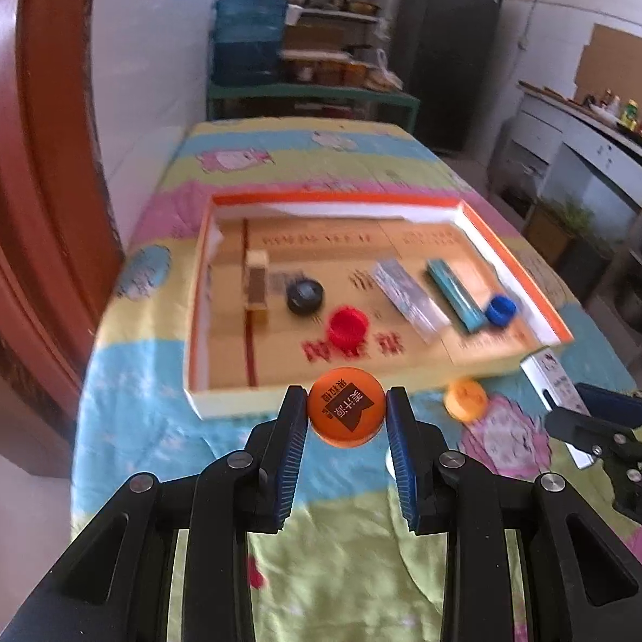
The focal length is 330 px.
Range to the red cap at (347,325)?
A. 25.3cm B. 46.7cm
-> A
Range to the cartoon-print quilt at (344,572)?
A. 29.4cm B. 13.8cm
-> B
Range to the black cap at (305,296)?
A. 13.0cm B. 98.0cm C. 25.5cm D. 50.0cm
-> C
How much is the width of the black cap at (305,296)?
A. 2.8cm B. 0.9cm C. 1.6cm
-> A
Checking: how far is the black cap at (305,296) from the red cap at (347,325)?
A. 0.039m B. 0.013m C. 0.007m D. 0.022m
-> A
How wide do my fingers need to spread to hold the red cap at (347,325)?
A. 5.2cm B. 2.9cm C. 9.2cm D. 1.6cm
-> B
